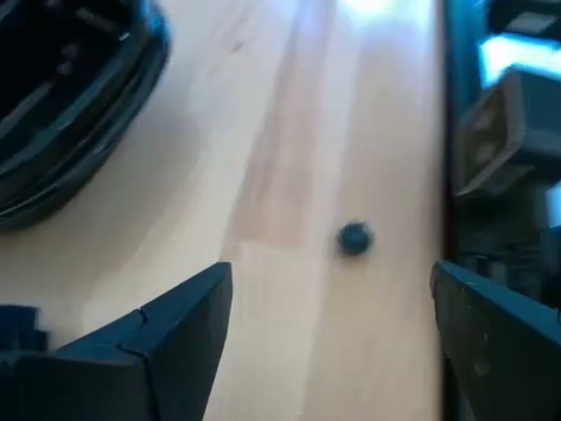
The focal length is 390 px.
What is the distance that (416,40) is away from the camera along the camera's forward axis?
0.257 metres

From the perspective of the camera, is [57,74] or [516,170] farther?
[57,74]

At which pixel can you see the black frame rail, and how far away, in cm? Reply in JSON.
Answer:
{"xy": [521, 176], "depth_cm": 14.6}

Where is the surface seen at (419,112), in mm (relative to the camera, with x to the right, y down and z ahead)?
(81, -57, 223)

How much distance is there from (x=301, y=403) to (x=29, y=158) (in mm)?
131

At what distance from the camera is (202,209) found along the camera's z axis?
0.183 m

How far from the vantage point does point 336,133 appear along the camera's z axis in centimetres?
21.1

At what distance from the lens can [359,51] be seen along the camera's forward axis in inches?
9.78

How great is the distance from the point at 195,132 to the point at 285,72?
7.0 cm

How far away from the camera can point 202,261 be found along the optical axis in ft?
0.558

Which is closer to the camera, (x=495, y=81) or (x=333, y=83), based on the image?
(x=495, y=81)

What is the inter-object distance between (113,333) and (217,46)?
21.7 cm

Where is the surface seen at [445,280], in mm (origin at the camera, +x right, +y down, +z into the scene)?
(40, 17, 91)

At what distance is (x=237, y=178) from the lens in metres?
0.193

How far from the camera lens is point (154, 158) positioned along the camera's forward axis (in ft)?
0.648

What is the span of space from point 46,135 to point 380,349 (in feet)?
0.490

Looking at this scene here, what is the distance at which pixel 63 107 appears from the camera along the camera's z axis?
204mm

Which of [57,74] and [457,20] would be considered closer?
[57,74]
